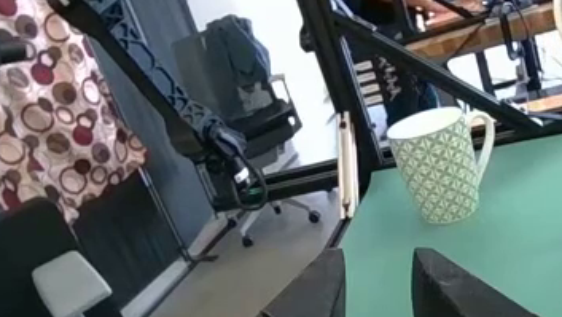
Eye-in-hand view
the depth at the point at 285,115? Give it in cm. 224.4 centimetres.
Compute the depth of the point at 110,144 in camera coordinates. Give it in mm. 2177 millimetres.
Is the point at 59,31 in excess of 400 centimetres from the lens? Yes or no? No.
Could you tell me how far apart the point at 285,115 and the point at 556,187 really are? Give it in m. 1.762 metres.
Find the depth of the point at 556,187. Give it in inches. 20.2 inches.
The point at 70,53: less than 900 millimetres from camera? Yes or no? No.
